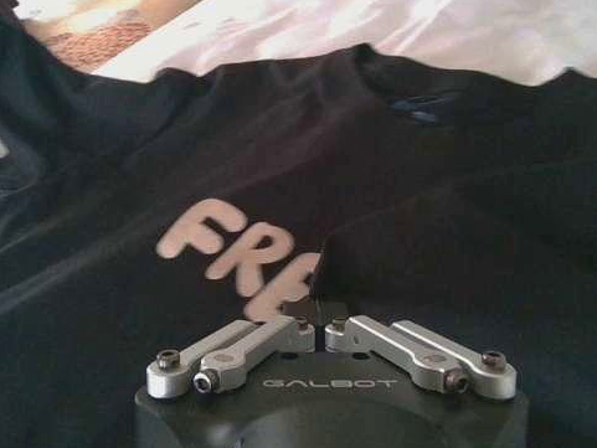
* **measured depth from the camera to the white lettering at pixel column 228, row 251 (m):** 0.285
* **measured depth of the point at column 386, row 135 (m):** 0.327
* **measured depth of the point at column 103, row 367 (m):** 0.239
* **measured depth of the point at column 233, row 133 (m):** 0.365
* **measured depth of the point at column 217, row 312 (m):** 0.254
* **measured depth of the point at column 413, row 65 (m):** 0.367
